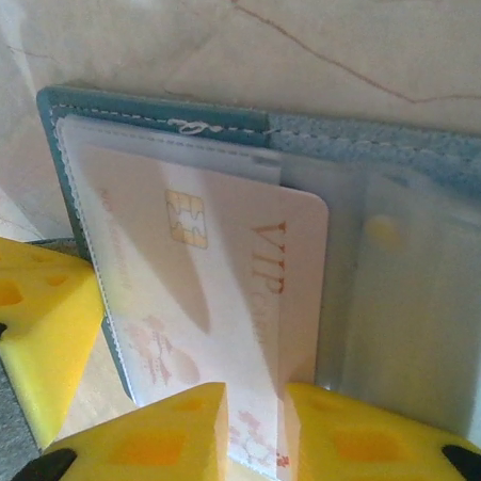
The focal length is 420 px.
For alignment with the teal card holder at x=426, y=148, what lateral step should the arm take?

Right 23 millimeters

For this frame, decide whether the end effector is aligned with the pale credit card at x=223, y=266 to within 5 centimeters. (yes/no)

Yes

